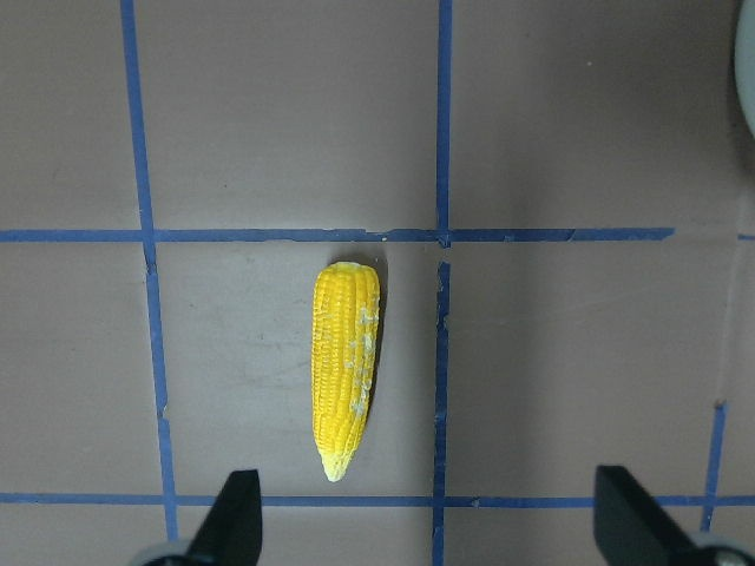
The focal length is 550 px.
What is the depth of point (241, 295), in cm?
45.0
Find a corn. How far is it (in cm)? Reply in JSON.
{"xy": [347, 288], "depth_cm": 40.6}
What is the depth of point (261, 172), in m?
0.429
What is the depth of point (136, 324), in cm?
45.5
